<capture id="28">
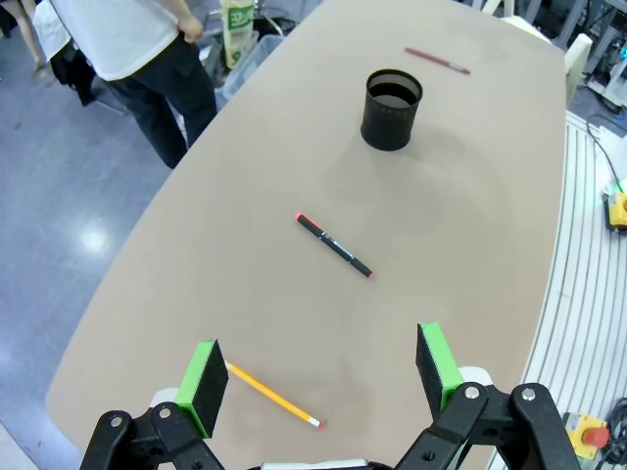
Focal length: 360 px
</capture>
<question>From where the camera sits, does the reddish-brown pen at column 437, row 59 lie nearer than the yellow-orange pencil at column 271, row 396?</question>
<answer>No.</answer>
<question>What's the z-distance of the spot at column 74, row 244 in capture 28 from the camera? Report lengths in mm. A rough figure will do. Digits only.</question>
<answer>1571</answer>
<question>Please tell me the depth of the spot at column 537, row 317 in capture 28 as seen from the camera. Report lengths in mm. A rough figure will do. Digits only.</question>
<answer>432</answer>
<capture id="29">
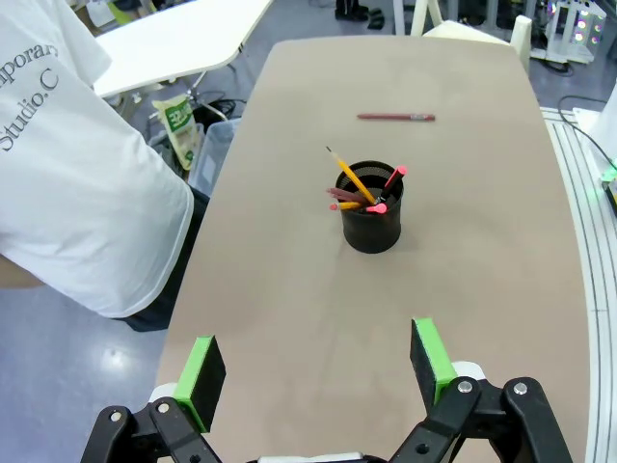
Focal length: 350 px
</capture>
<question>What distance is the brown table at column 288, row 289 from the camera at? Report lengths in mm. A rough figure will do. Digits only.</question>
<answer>480</answer>
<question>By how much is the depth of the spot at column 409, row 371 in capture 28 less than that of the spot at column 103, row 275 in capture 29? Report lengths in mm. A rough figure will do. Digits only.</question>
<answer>125</answer>
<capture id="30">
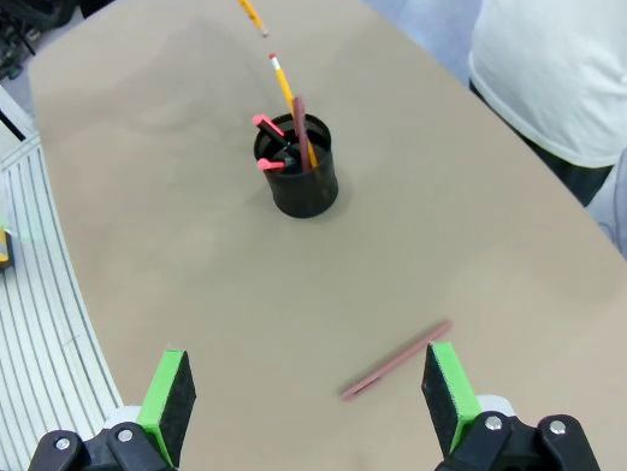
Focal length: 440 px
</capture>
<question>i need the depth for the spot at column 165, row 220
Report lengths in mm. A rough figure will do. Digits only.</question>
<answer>546</answer>
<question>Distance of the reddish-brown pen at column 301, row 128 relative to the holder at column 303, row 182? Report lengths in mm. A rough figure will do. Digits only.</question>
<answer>58</answer>
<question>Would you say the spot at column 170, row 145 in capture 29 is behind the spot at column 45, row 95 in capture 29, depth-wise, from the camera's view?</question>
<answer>Yes.</answer>
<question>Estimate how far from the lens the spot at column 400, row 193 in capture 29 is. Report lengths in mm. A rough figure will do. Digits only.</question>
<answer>407</answer>
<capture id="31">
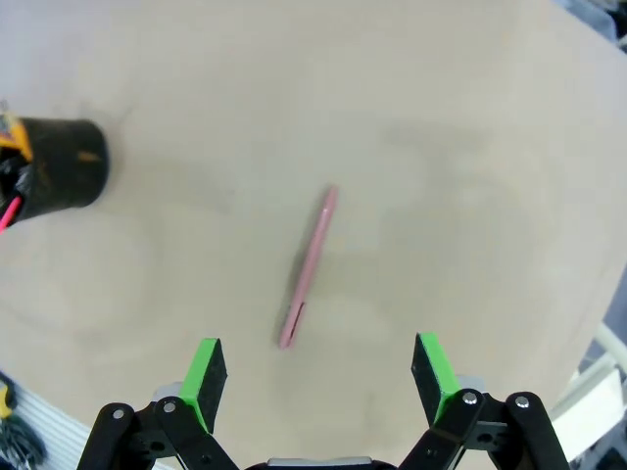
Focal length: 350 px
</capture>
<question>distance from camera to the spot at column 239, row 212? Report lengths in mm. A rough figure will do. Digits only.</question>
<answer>273</answer>
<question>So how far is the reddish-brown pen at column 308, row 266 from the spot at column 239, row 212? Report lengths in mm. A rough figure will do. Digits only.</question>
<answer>69</answer>
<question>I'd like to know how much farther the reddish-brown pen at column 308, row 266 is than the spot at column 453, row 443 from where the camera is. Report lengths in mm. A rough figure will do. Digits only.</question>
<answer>198</answer>
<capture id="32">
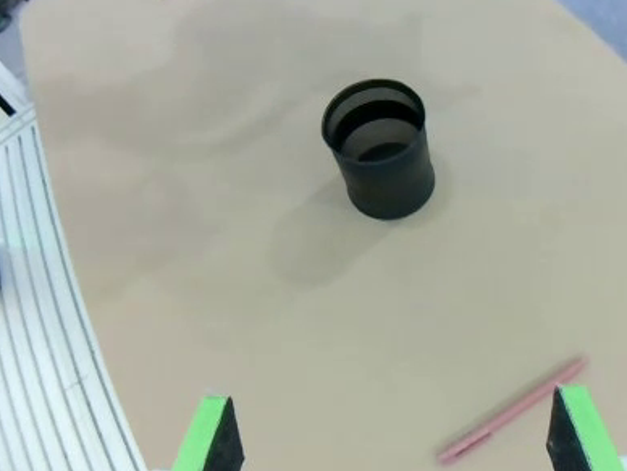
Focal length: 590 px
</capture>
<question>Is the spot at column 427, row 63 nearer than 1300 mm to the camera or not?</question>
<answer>Yes.</answer>
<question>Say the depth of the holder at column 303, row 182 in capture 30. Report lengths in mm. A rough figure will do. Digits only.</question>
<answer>453</answer>
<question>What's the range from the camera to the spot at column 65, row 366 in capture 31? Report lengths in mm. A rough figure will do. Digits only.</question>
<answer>325</answer>
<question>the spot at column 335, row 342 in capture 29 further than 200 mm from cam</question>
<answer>Yes.</answer>
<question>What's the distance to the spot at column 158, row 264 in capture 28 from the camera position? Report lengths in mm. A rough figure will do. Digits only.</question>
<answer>484</answer>
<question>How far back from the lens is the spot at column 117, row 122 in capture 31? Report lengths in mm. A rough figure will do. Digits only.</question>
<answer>263</answer>
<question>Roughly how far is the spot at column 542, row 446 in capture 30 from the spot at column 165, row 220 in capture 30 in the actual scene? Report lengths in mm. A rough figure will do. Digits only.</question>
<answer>529</answer>
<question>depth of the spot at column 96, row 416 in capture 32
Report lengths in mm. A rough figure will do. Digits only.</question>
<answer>663</answer>
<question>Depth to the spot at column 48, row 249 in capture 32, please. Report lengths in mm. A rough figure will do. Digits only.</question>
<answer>782</answer>
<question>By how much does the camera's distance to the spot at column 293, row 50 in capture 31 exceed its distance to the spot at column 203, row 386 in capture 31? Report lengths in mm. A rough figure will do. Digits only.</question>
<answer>134</answer>
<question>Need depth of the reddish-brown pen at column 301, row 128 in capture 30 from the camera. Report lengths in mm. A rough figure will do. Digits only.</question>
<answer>428</answer>
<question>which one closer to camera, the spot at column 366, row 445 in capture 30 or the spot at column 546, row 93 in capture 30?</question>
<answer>spot at column 366, row 445 in capture 30</answer>
